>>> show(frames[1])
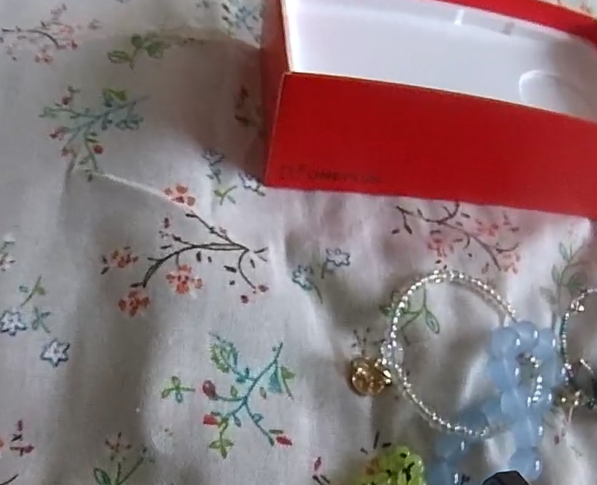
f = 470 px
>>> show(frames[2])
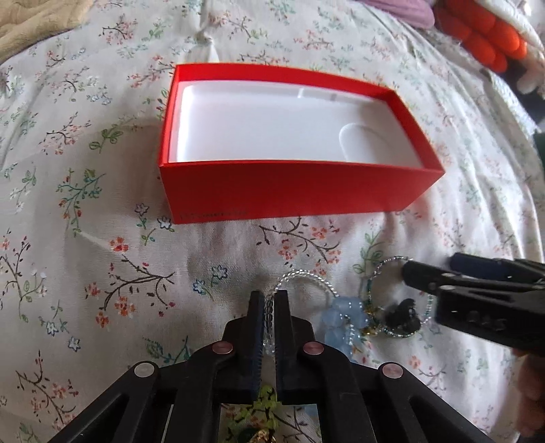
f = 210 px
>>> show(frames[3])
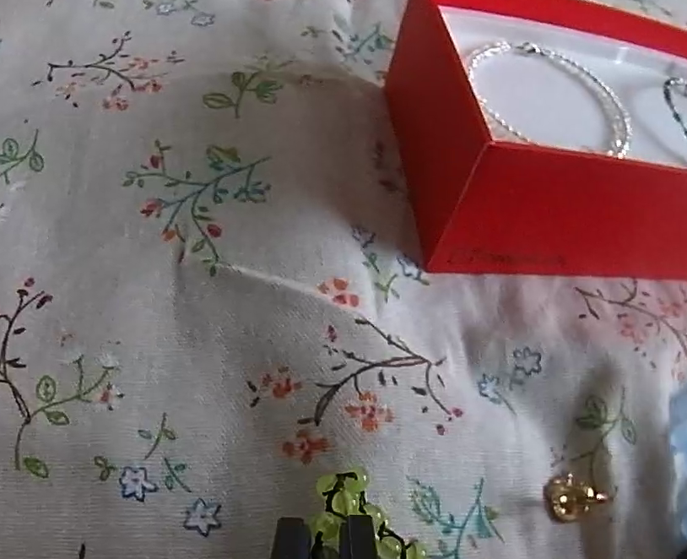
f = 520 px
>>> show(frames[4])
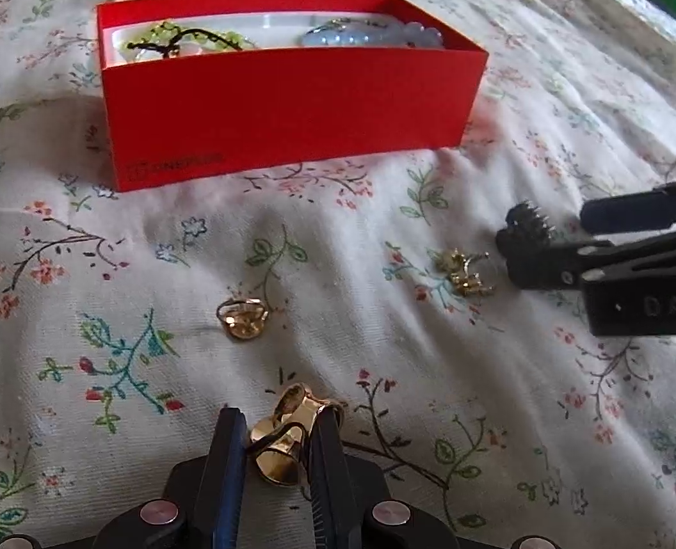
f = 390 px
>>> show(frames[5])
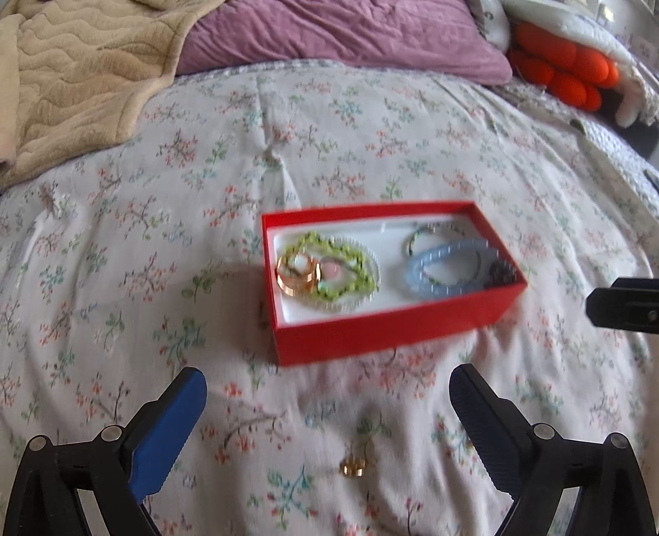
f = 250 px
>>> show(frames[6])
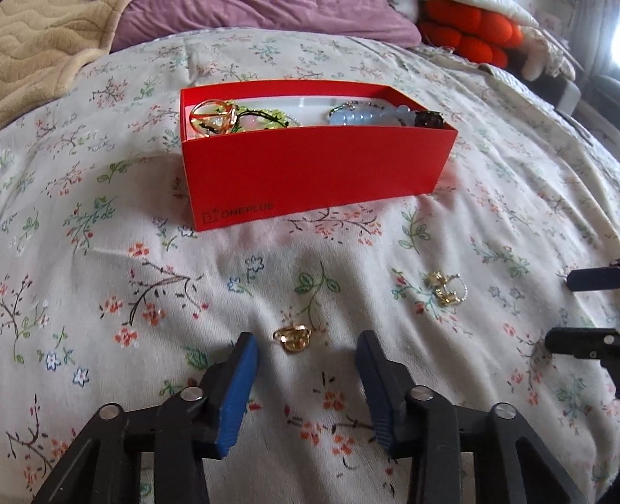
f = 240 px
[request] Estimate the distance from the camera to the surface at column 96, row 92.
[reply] ~25.1 cm
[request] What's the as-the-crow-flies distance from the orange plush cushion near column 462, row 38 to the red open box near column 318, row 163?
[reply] ~93.5 cm
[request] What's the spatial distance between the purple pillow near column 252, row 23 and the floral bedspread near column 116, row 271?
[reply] ~63.5 cm
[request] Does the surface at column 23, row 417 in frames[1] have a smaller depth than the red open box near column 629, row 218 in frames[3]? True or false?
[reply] true
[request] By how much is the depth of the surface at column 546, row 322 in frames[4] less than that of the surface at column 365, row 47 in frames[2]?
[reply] 11.3 cm
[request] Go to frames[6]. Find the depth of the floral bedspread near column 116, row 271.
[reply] ~11.7 cm
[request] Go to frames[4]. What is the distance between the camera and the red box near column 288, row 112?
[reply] ~18.8 cm
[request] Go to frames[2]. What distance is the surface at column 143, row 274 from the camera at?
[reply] ~12.4 cm
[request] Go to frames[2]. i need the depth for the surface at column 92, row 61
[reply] ~18.6 cm
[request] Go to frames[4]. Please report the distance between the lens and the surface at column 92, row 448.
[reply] ~10.8 cm
